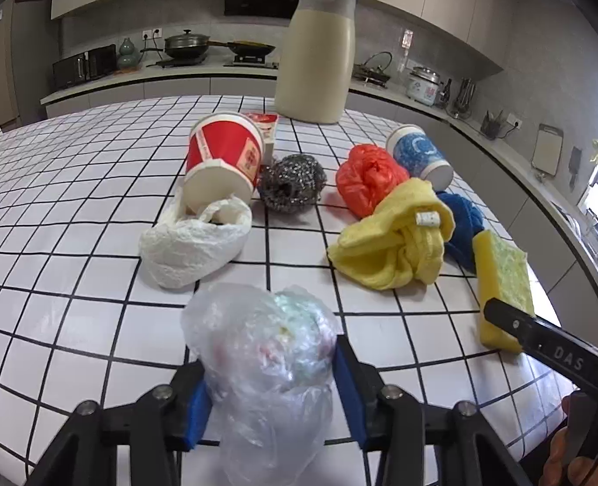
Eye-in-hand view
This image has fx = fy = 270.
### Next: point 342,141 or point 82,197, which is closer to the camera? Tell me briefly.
Going with point 82,197.

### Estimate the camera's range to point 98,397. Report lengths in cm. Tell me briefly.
Approximately 9.1 cm.

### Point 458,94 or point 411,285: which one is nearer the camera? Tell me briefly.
The closer one is point 411,285.

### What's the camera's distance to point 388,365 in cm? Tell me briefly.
It's roughly 14.1 cm from the lens.

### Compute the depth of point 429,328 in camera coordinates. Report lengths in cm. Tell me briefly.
16.6 cm from the camera.

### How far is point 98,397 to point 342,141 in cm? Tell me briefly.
They're about 41.8 cm apart.

